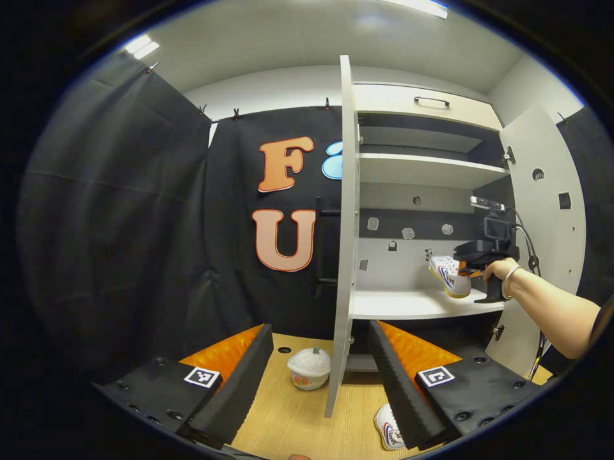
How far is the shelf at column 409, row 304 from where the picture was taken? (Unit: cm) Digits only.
49.7
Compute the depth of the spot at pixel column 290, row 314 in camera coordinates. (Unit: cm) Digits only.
90.4
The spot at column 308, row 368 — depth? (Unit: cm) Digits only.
44.7
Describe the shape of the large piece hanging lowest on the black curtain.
It is shaped like the letter U.
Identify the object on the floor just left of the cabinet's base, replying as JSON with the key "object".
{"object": "white cap"}
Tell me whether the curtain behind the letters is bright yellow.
No, it is black.
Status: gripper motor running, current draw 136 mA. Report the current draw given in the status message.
136 mA
